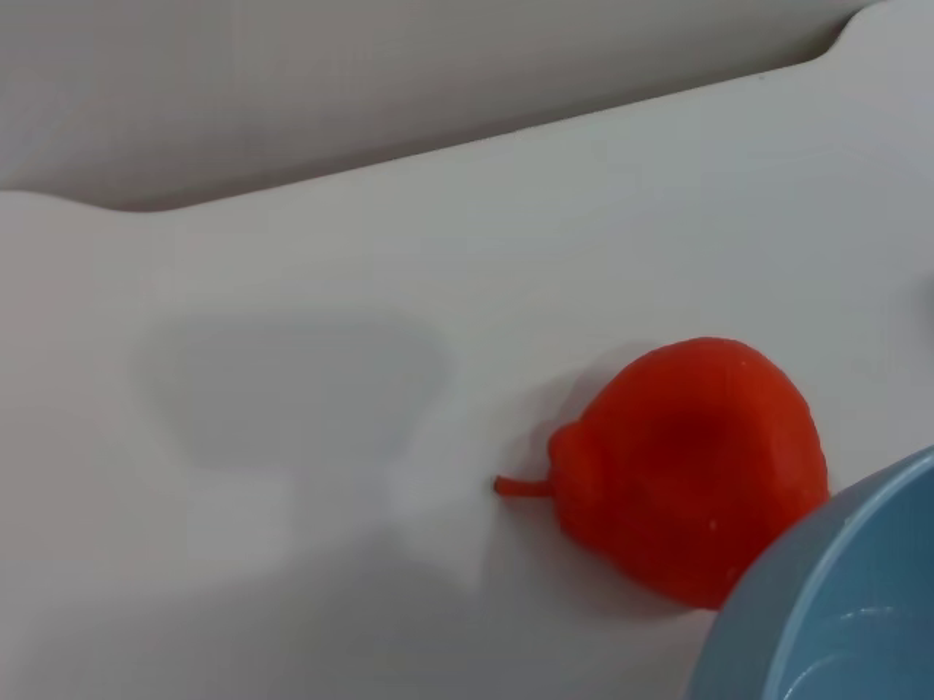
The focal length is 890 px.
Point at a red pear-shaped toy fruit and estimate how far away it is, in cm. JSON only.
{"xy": [689, 465], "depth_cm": 26.3}
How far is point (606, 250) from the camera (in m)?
0.357
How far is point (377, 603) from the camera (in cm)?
28.3
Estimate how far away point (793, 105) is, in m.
0.409
